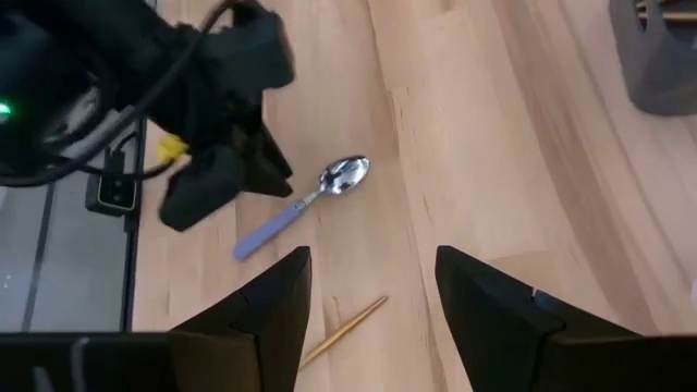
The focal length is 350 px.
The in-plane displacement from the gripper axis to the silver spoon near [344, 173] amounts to 1.2 cm left and 4.2 cm down.
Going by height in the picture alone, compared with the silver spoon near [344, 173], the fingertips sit lower.
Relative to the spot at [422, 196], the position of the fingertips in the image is lower.
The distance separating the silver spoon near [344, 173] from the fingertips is 23.5 cm.
